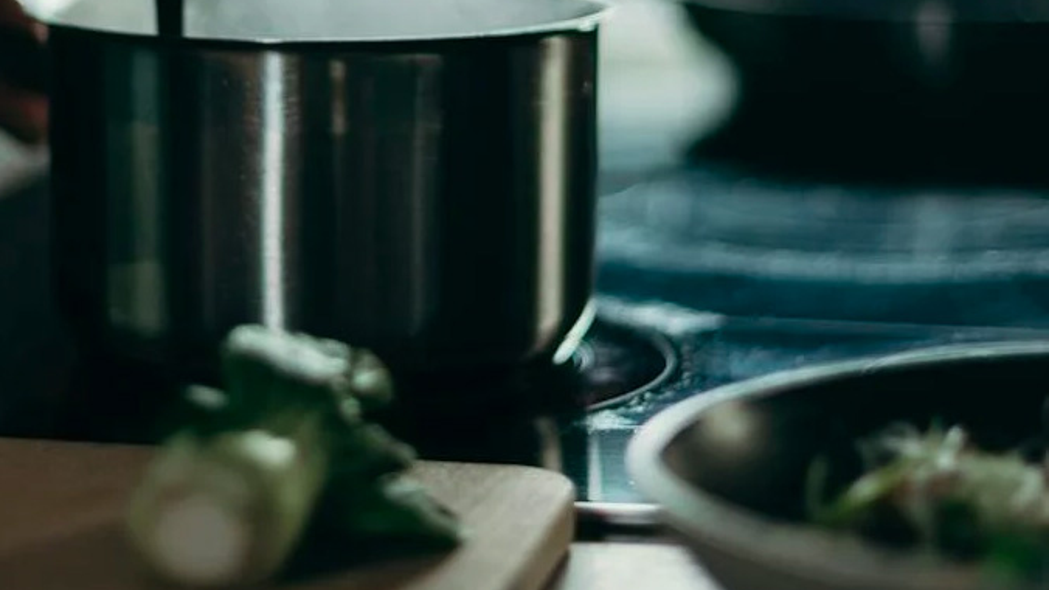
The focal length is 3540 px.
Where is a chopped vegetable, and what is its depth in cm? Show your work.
Position in the image: (280, 468)
Endpoints: (128, 527), (382, 430)
Size in the image = sqrt((382 - 128)^2 + (527 - 430)^2) = 272 px
Physical size ≈ 6.9 cm
Depth = focal length * physical size / size in the image = 3540 * 6.9 / 272 = 89.8 cm
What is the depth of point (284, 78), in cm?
100.2
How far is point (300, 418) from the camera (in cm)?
89.6
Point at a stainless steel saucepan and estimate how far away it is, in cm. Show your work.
Position in the image: (328, 163)
Endpoints: (53, 159), (593, 168)
Size in the image = sqrt((593 - 53)^2 + (168 - 159)^2) = 540 px
Physical size ≈ 15.5 cm
Depth = focal length * physical size / size in the image = 3540 * 15.5 / 540 = 101.6 cm
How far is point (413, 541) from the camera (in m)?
0.909
